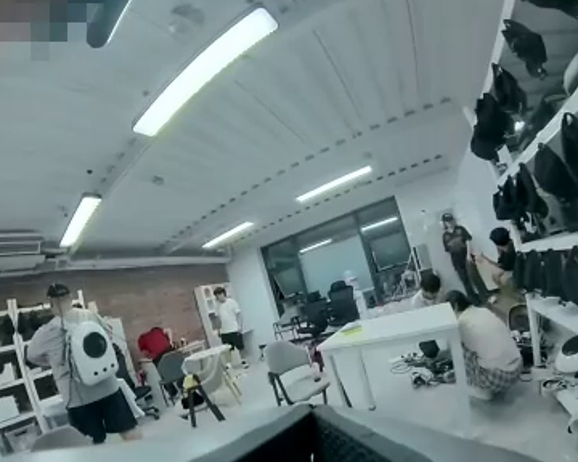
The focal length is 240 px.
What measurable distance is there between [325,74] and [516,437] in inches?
118.34

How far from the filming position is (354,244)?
15.410 ft

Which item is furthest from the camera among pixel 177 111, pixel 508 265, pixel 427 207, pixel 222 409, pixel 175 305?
pixel 175 305

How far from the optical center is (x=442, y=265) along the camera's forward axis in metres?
3.60

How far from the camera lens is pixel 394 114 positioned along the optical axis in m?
2.81

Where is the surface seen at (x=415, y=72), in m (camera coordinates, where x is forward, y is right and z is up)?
(2.152, 1.199, 1.665)

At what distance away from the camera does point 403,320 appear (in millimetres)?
1357

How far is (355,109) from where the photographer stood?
2649mm

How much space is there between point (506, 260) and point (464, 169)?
96.15 inches

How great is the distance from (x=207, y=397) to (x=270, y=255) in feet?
12.24

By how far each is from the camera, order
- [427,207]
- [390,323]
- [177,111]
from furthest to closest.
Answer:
[427,207] → [177,111] → [390,323]

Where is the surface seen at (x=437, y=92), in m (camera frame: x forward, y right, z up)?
(2.450, 1.645, 1.708)

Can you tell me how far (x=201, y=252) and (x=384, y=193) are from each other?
400.4 cm

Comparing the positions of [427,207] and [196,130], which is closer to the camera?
[196,130]

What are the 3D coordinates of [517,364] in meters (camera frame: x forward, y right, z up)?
(0.970, 1.446, -0.768)

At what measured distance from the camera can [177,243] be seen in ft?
15.36

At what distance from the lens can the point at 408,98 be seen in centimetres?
253.8

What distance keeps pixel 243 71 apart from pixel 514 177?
2025mm

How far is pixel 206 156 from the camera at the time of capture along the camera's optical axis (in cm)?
283.0

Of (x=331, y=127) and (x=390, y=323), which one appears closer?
(x=390, y=323)

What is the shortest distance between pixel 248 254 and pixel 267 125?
125.58 inches

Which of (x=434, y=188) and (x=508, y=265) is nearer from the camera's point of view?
(x=508, y=265)

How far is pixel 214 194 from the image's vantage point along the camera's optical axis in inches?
147.48
